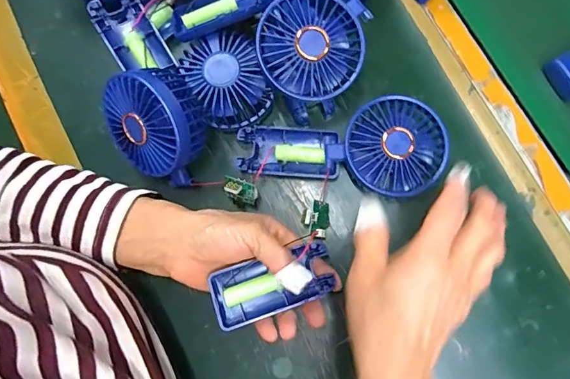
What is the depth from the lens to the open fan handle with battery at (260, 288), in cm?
31.1
